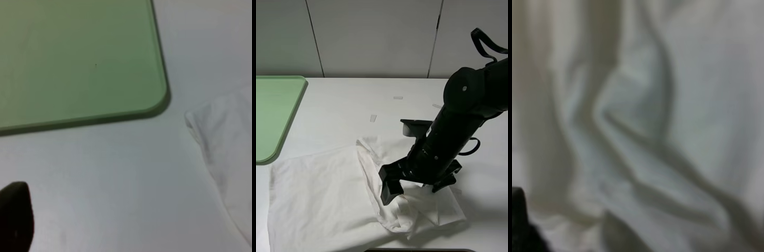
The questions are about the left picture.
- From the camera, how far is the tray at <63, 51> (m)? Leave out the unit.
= 0.405
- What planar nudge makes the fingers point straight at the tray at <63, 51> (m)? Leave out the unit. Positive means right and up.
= [-0.115, 0.008]
